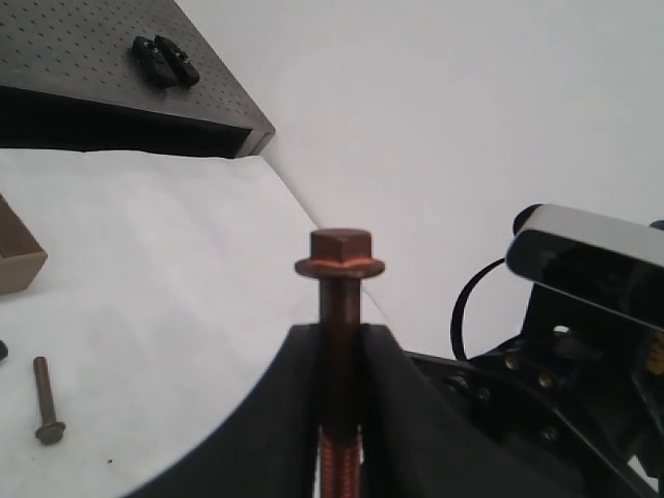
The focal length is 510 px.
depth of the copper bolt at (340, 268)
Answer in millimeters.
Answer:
106 mm
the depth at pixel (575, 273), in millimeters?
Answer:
187 mm
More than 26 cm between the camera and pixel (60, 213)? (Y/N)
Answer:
Y
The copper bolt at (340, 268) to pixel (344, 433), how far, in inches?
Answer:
1.4 in
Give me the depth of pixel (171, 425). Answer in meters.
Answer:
0.479 m
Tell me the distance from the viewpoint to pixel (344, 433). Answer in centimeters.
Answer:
11.1 cm
